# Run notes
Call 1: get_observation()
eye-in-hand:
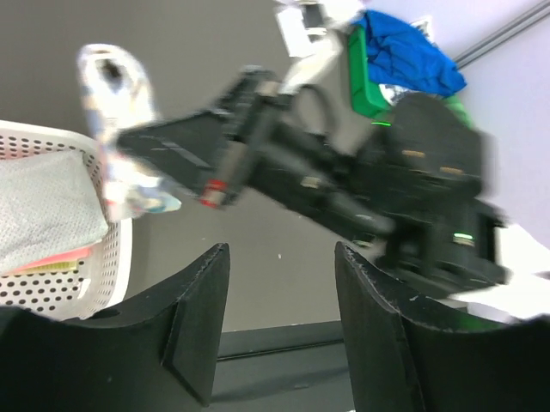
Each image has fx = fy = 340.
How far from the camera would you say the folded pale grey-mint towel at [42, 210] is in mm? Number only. 380
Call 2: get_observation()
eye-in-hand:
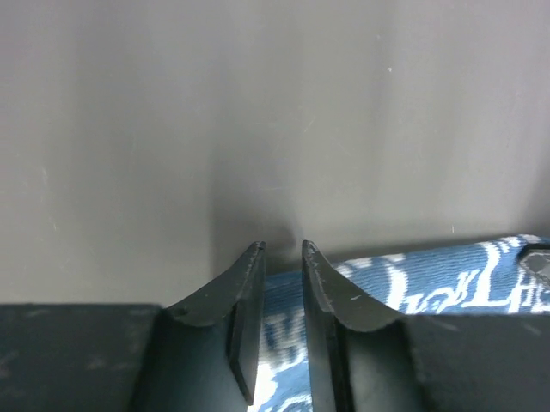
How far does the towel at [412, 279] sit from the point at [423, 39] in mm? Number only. 120
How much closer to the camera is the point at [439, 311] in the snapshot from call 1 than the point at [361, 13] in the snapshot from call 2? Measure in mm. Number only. 74
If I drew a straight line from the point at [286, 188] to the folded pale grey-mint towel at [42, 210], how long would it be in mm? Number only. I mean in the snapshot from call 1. 312
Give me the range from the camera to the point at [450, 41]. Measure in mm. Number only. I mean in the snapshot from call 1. 925
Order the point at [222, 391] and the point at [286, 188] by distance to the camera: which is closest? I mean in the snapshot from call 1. point at [286, 188]
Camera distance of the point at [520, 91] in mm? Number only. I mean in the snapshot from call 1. 853
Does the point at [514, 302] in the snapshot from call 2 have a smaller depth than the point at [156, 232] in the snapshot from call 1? yes
